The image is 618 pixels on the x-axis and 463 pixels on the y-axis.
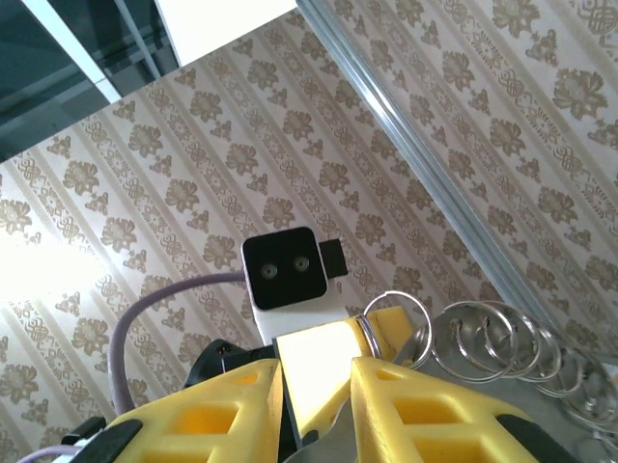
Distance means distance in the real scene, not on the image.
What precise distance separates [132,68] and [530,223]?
3.057 metres

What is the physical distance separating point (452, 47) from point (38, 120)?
10.243 ft

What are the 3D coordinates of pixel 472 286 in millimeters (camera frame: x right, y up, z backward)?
(347, -120, -810)

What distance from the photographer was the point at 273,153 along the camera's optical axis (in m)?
0.796

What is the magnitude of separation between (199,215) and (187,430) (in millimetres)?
722

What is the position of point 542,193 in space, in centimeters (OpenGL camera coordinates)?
(37.7, 6.2, -61.1)

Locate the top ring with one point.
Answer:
[391, 319]

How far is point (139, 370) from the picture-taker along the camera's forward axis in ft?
2.309

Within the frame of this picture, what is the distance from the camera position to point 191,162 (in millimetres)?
769

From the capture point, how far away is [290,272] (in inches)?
8.13

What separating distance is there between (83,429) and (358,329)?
1.223ft

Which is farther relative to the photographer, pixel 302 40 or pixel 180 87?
pixel 302 40

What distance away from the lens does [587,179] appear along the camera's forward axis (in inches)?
20.71

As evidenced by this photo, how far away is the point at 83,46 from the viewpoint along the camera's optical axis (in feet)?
6.446

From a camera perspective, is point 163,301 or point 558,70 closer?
point 558,70

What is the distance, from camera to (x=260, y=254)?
0.670 feet

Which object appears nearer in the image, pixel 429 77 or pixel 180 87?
pixel 429 77

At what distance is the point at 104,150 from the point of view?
74.4 cm
